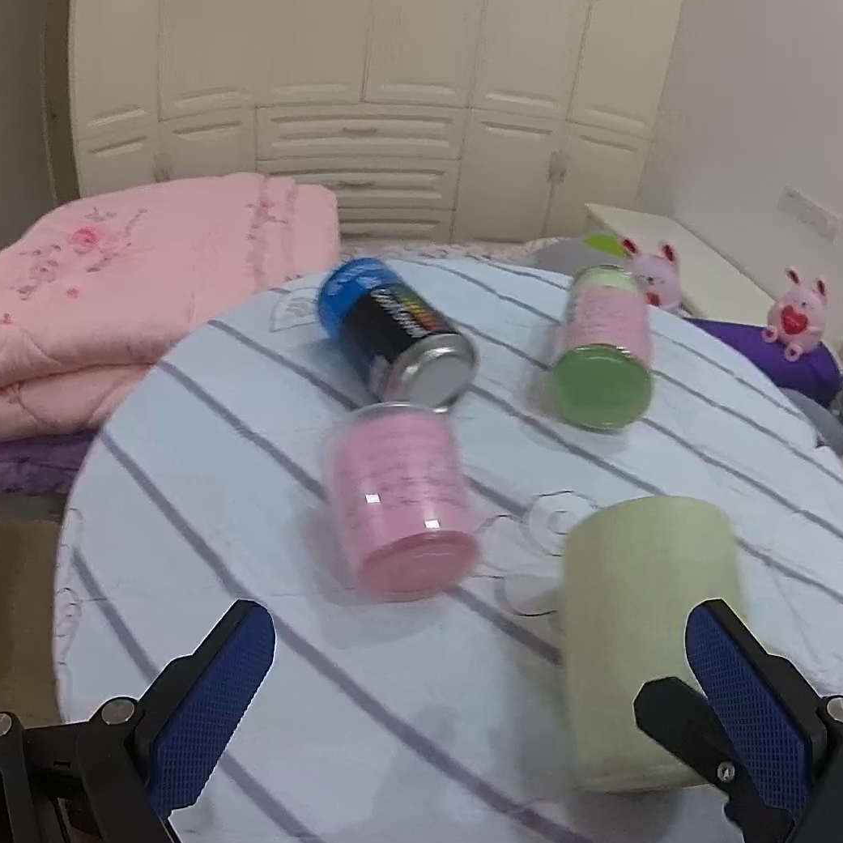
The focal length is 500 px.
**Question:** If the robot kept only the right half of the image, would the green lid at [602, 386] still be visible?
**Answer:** yes

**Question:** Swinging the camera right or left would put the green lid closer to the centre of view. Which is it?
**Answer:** right

